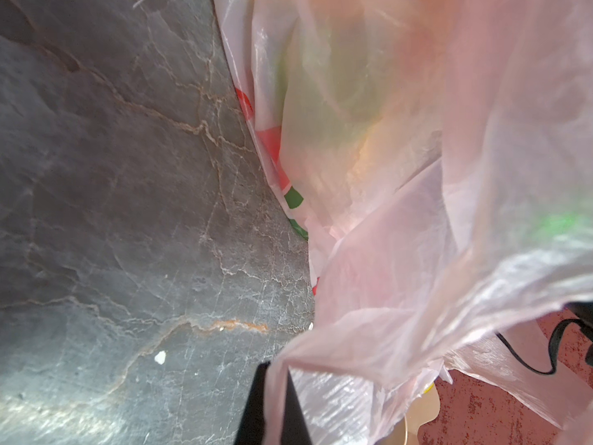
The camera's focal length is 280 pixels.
Taking depth into account, point 54,390 and point 38,361 are 1.4 cm apart.
Of point 229,0 and point 10,338, the one farther from the camera is point 229,0.
From the lens, point 54,390 is about 9.9 cm away.
distance from point 229,0 to point 277,284 is roughly 16.2 cm
Point 38,361 and point 277,284 differ in depth, and the closer of them is point 38,361.
In this image, the depth of point 14,345 is roughly 8.8 cm.
From where the picture was taken, point 241,392 is about 18.5 cm away.
Point 14,345 and point 241,392 sit about 13.2 cm from each other.
